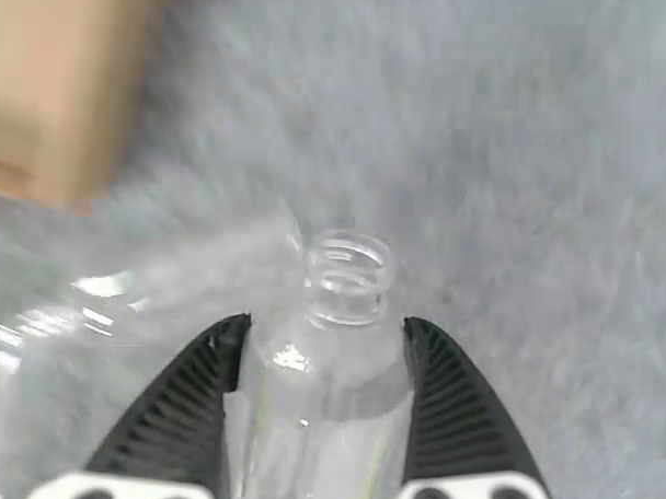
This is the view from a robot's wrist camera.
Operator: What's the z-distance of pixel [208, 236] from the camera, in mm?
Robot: About 225 millimetres.
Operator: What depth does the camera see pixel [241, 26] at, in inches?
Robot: About 8.2 inches.
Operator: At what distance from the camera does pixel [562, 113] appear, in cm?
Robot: About 23.3 centimetres.
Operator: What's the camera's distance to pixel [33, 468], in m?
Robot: About 0.233 metres.
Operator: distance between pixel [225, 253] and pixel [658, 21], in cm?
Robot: About 23.3 centimetres.
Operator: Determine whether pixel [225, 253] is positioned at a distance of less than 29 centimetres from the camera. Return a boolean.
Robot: True
